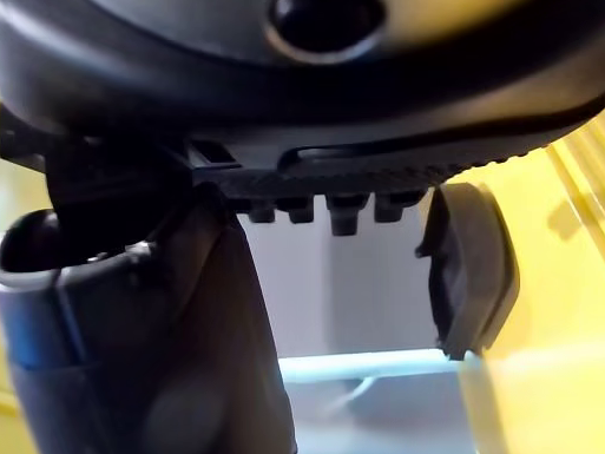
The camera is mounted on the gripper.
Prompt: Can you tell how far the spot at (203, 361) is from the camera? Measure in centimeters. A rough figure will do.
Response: Close to 6cm.

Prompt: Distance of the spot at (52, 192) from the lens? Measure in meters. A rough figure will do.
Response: 0.06m or so.

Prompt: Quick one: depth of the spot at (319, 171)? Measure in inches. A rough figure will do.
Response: Approximately 3in.

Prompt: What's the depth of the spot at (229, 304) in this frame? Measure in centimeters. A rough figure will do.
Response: I'd estimate 7cm.

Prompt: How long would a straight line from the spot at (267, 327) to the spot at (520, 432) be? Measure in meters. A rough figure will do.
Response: 0.28m

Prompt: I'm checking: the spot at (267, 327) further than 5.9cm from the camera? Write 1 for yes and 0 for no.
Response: 1

